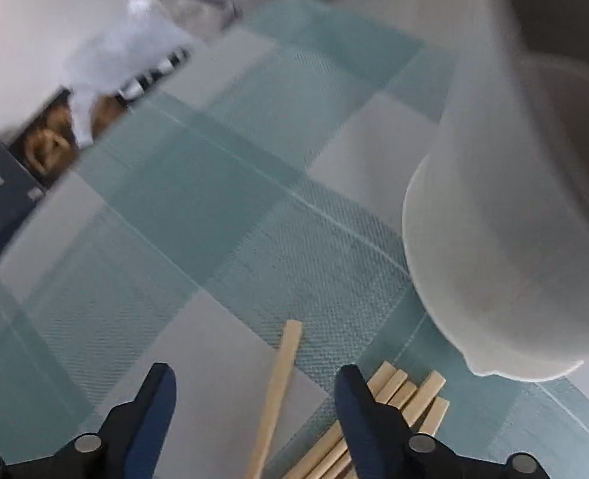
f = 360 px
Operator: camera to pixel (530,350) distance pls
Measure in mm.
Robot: 99 mm or so.
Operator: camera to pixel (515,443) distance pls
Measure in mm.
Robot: 118 mm or so.
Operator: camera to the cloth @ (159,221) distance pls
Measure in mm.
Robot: 165 mm or so.
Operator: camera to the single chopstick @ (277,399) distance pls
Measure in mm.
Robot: 131 mm or so.
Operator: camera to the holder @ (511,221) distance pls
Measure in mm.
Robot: 74 mm or so.
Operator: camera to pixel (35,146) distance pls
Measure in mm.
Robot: 650 mm or so.
